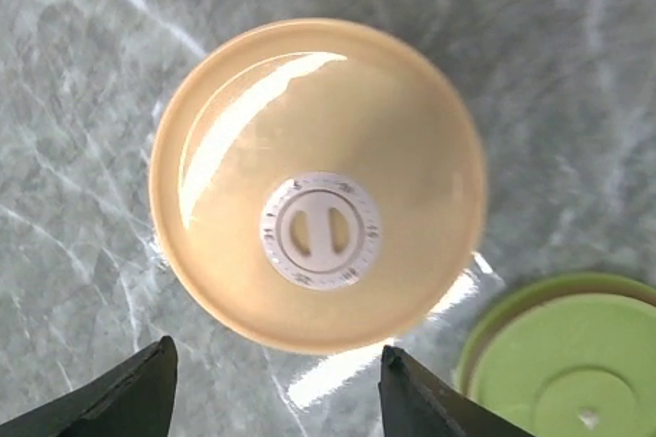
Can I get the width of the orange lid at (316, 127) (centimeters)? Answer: about 11.3 centimeters
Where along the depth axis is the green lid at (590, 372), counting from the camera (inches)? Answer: about 10.4 inches
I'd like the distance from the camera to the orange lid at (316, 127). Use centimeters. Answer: about 18.7 centimeters
